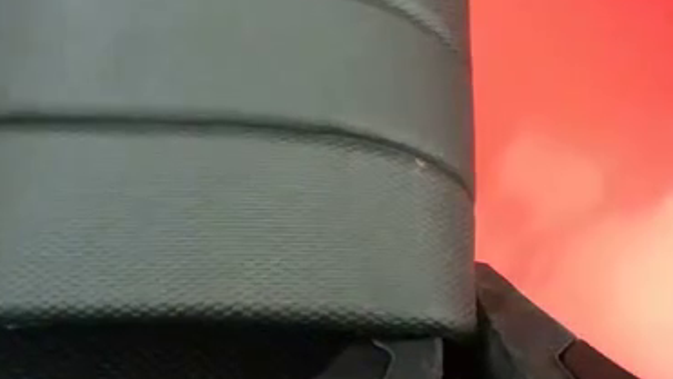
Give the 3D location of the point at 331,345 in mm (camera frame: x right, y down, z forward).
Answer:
(-1, 22, 82)

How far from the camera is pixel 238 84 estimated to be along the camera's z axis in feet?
0.28

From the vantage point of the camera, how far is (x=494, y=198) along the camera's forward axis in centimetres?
21.9

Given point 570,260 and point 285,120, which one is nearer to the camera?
point 285,120

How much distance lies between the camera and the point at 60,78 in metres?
0.08

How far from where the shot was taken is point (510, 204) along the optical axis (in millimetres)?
219

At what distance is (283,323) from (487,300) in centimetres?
2.9

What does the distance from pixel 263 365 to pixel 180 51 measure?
46 mm

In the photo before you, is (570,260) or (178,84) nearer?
(178,84)

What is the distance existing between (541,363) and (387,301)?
2.3 centimetres

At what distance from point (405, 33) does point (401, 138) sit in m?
0.02

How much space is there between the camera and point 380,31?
9.4cm

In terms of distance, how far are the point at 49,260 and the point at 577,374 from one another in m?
0.06

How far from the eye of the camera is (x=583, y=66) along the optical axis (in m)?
0.25

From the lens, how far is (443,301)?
8.0 cm

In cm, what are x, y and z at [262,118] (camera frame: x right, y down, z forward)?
(-1.0, -1.0, 8.5)

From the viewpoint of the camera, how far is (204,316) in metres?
0.08

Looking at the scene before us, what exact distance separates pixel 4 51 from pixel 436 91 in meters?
0.06

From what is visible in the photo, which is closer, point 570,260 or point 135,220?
point 135,220

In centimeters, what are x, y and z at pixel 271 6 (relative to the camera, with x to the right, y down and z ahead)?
(-1.0, -2.8, 9.0)

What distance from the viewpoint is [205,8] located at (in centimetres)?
8.9
